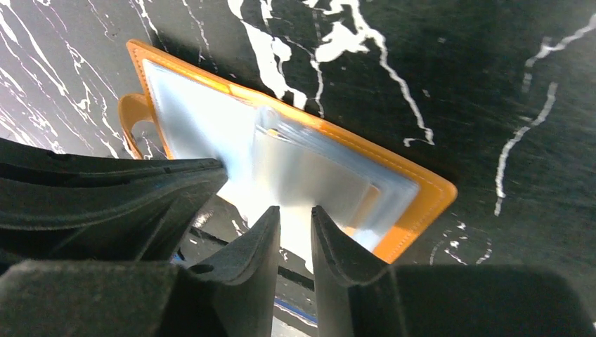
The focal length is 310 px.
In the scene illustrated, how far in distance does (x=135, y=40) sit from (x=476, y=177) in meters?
0.164

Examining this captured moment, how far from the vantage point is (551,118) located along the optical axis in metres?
0.084

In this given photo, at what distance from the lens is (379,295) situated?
4.3 cm

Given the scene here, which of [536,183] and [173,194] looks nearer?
[536,183]

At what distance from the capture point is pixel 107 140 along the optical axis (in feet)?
0.850

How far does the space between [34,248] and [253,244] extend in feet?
0.235

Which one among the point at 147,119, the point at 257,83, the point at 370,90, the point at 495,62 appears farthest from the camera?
the point at 147,119

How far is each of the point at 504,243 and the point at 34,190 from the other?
0.564 ft

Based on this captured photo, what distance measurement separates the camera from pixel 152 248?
0.156 m

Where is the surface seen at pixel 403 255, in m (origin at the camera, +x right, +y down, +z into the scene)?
(0.055, 0.044, 0.160)

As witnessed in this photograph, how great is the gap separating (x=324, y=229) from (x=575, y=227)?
85 mm

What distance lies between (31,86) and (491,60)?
34.1cm

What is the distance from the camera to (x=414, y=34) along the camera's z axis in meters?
0.087

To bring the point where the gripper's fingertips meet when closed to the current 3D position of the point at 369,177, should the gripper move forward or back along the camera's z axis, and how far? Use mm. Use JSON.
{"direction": "back", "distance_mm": 24}

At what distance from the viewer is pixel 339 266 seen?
0.075 m

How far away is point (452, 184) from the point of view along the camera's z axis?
4.44 inches

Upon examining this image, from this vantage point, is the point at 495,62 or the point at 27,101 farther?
the point at 27,101

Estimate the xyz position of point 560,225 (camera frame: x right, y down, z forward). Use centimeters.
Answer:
(9.1, 1.9, 10.4)

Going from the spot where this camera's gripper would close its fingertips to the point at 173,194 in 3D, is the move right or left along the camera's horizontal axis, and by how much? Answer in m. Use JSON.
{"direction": "left", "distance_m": 0.059}

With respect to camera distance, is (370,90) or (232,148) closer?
(370,90)

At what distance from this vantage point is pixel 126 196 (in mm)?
123

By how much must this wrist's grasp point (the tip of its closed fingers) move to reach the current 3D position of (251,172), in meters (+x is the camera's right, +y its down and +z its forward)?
(-0.024, -0.019, 0.019)

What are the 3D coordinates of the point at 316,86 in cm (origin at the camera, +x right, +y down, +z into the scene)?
(0.7, -3.2, 11.6)

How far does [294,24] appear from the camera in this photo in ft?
0.339

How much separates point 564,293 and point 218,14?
4.93 inches

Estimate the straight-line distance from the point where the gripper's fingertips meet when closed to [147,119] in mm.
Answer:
109

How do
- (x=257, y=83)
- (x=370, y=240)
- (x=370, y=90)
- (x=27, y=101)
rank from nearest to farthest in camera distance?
(x=370, y=90) < (x=257, y=83) < (x=370, y=240) < (x=27, y=101)
